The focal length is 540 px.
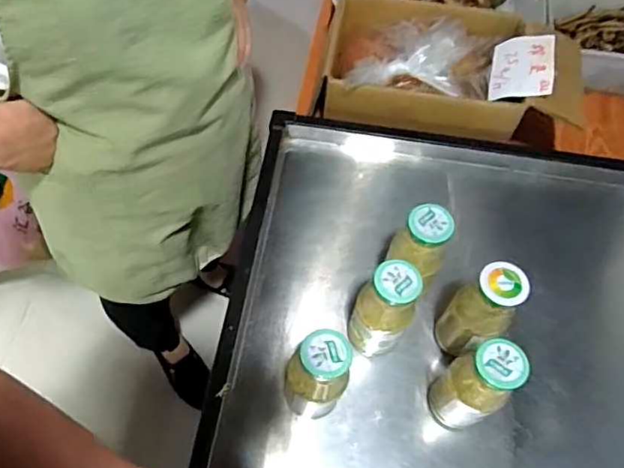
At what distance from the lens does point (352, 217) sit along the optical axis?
80.9 cm

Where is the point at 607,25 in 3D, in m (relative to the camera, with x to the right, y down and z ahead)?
(0.534, -0.377, 1.036)

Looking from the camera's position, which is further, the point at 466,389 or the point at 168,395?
the point at 168,395

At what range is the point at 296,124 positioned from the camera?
33.54 inches

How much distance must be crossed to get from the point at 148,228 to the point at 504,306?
481 millimetres

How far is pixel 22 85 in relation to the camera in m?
0.545

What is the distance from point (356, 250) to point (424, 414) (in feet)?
0.783

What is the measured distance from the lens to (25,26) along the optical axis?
19.20 inches

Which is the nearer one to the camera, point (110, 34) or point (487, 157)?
point (110, 34)

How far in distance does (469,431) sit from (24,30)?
63.6 cm

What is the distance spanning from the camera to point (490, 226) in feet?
2.629

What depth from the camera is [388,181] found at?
83.3cm

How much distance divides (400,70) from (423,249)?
0.385 m

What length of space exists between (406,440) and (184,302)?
3.366 feet

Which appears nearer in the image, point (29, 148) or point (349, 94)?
point (29, 148)

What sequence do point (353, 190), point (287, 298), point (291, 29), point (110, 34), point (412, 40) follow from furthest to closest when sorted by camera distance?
point (291, 29) → point (412, 40) → point (353, 190) → point (287, 298) → point (110, 34)

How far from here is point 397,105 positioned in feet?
2.792

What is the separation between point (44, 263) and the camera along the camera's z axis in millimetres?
1592

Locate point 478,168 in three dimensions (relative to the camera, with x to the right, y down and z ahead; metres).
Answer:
(0.247, -0.098, 0.833)

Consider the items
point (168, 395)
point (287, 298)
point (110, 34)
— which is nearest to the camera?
point (110, 34)

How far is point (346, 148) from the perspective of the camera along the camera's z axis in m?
0.854

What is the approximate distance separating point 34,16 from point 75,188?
244mm

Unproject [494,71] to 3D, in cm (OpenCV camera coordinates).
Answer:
(28.8, -25.7, 89.0)
